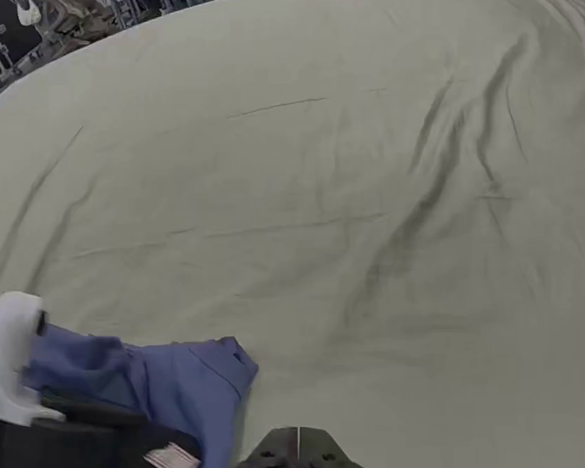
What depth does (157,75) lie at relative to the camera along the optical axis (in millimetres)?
728

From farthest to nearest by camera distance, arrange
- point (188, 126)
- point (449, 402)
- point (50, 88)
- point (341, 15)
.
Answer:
point (50, 88) > point (341, 15) > point (188, 126) > point (449, 402)

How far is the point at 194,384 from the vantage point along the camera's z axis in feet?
0.834

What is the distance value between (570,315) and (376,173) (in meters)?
0.217

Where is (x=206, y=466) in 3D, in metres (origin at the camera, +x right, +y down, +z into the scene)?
(-0.054, 0.142, 0.214)

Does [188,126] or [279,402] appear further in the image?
[188,126]

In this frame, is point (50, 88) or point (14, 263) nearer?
point (14, 263)

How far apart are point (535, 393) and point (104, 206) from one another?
48.1 centimetres

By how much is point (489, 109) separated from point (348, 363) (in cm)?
33.9

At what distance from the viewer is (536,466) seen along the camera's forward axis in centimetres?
17.8

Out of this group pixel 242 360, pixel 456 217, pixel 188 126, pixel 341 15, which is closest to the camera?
pixel 242 360

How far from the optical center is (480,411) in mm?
212

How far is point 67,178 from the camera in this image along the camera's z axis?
1.762ft

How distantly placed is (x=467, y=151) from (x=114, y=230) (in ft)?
1.260

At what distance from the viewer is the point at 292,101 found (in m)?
0.511

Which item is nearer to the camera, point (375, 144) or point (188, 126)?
point (375, 144)

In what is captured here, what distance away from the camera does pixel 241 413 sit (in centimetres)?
24.7

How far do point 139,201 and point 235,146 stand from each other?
5.16 inches

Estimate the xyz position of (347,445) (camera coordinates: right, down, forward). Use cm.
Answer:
(3.4, 12.9, 21.8)

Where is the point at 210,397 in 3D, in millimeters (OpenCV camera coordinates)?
(-55, 108, 247)

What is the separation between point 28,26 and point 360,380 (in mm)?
6343

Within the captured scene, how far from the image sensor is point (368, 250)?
316 mm

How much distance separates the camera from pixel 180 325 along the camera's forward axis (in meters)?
0.310
